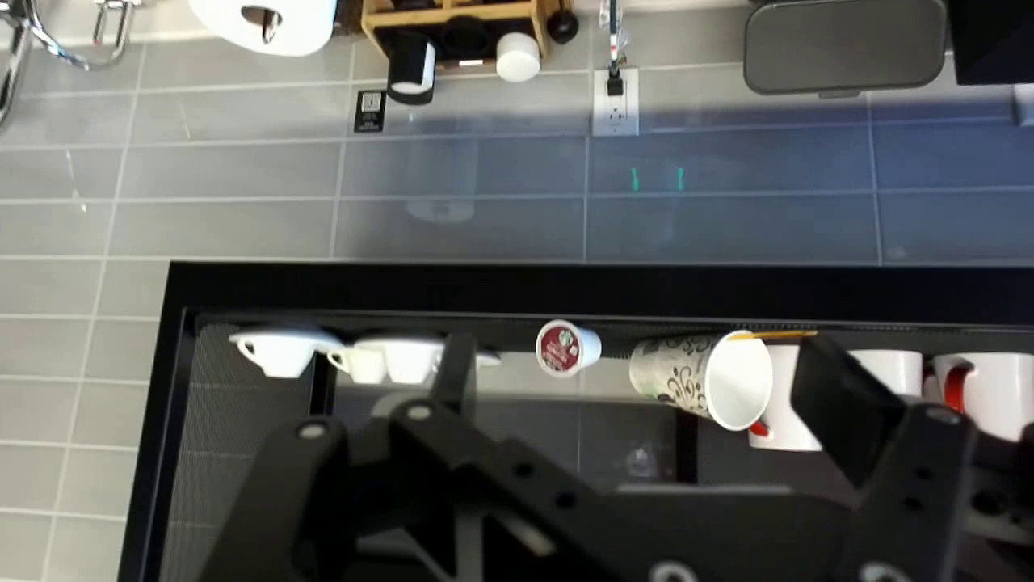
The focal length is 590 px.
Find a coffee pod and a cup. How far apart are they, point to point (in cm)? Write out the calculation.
Coffee pod: pixel (568, 349), depth ≈ 51.2 cm
Cup: pixel (699, 376), depth ≈ 50.7 cm
Offset in the image plane ≈ 11.4 cm
Depth offset = 51.2 - 50.7 = 0.5 cm
Straight-line distance = sqrt(offset in the image plane^2 + depth offset^2) = sqrt(11.4^2 + 0.5^2) = 11.4 cm
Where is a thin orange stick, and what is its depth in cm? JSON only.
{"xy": [775, 335], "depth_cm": 51.3}
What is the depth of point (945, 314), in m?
0.471
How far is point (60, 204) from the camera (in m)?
1.030
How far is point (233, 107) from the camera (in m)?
1.013
